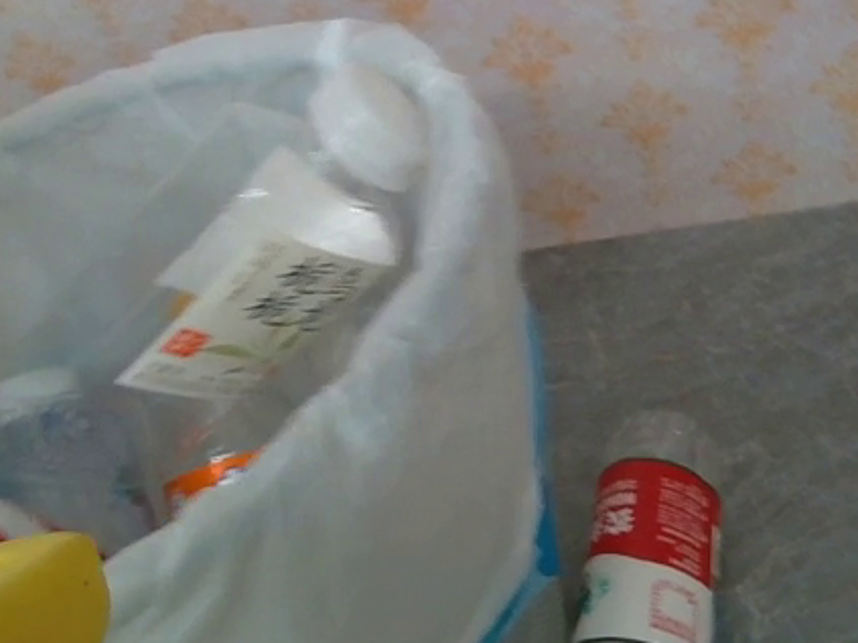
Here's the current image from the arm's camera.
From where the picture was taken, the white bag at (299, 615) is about 16 cm away.
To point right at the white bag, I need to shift 4 cm left and 6 cm down.
